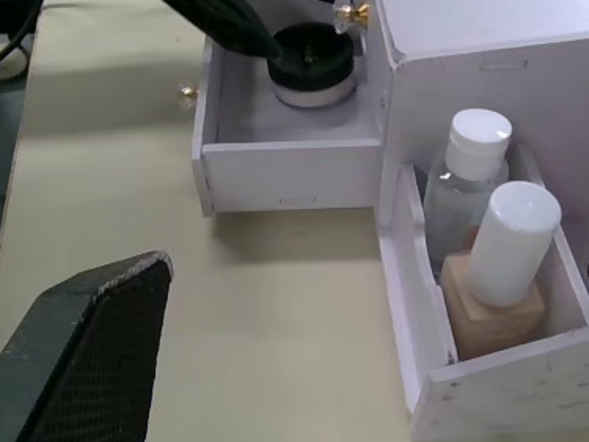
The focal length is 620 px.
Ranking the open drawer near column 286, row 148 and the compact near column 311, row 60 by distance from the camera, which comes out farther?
The compact
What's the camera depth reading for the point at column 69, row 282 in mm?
About 79 millimetres
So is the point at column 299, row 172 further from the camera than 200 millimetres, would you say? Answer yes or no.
Yes
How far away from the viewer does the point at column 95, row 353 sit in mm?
About 70 millimetres
